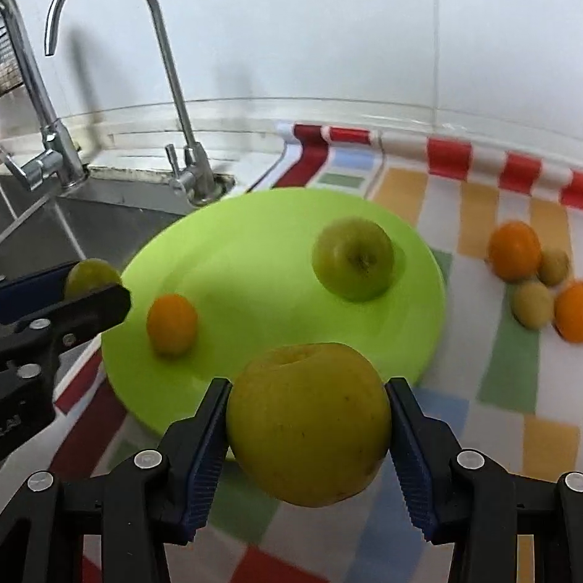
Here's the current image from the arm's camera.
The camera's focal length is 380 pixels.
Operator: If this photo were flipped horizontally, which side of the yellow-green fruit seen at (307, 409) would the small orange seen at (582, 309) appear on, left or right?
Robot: left
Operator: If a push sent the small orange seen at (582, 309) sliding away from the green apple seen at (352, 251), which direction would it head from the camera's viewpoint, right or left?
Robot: right
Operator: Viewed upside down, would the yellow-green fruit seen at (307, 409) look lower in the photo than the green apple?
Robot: no
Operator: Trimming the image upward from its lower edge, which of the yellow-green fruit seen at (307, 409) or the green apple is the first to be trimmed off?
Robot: the yellow-green fruit
